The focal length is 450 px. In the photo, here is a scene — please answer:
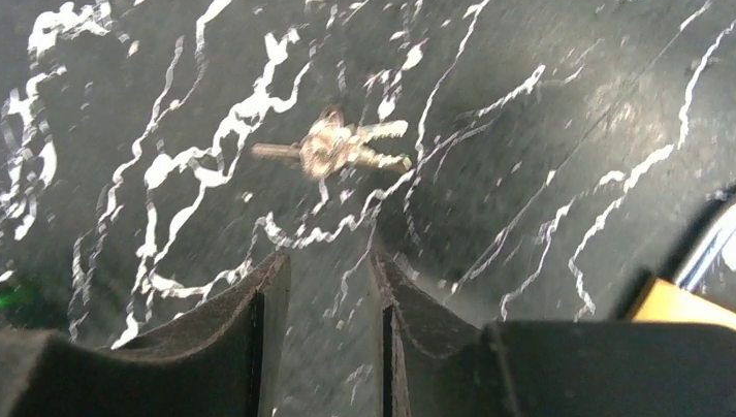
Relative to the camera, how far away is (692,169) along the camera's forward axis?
0.15 m

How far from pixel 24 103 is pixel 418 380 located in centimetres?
30.6

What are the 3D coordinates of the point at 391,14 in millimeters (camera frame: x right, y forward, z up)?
(9, 177, 77)

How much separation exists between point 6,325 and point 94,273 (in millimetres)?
117

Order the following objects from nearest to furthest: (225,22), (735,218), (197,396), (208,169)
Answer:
(197,396) → (735,218) → (225,22) → (208,169)

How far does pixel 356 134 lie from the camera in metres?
0.19

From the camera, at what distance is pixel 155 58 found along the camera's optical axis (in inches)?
8.67

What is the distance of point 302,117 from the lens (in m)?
0.20

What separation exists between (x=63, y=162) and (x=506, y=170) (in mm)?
251

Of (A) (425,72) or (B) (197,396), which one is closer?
(B) (197,396)

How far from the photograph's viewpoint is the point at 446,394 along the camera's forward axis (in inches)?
1.97

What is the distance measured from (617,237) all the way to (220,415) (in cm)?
15.0

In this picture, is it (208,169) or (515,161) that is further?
(208,169)

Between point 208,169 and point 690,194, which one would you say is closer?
point 690,194

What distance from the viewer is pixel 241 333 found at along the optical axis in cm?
8.9

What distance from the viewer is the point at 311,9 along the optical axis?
188 millimetres

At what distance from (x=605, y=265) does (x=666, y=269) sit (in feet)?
0.06

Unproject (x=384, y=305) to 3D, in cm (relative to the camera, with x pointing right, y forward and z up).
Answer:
(0.4, 10.9, -2.3)

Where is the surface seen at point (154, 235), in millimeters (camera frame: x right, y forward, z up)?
(-120, 245, -15)

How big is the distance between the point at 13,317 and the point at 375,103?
1.027 feet

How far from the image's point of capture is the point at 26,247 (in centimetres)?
28.9

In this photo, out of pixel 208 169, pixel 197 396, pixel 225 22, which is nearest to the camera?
pixel 197 396

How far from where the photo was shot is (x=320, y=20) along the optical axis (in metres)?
0.19
